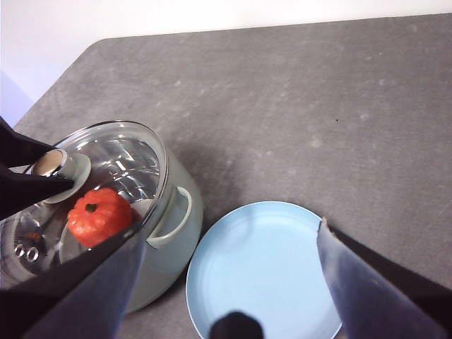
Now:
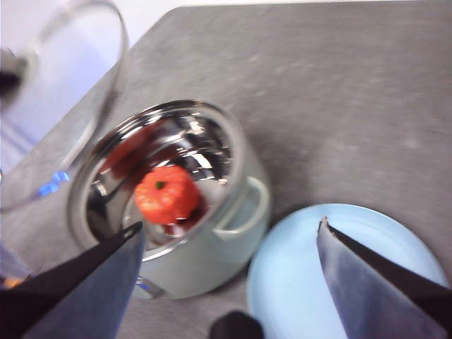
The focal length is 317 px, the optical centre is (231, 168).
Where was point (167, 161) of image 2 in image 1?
[100, 185]
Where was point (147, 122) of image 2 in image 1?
[74, 149]
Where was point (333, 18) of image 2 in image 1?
[245, 43]
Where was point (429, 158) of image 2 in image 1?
[330, 154]
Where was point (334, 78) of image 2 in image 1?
[249, 95]
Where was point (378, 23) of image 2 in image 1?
[282, 45]
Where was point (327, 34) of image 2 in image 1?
[240, 57]
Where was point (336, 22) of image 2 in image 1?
[247, 46]
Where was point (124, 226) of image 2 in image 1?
[60, 254]
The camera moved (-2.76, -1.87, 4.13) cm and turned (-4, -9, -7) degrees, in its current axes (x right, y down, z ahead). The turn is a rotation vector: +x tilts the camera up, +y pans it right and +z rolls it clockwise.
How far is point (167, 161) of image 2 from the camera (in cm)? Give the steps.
Same point in image 1: (100, 185)
Lens distortion: small
Corrected for the turn = (100, 185) rotated by (4, 9, 7) degrees = (155, 150)
Disparity in x = 155 − 167 = -12 px
Pixels from centre = 155 − 231 = -76 px
Depth = (focal length × move right − pixels from centre × move ahead) / disparity = (317 × (-2.76) − (-76) × 4.13) / (-12) = (-874.92 − (-313.88)) / (-12) = -561.04 / (-12) = 46.8 cm
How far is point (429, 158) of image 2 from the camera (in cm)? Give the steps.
Same point in image 1: (330, 154)
Lens distortion: small
Corrected for the turn = (330, 154) rotated by (4, 9, 7) degrees = (391, 146)
Disparity in x = 391 − 429 = -38 px
Pixels from centre = 391 − 231 = 160 px
Depth = (focal length × move right − pixels from centre × move ahead) / disparity = (317 × (-2.76) − 160 × 4.13) / (-38) = (-874.92 − 660.8) / (-38) = -1535.72 / (-38) = 40.4 cm
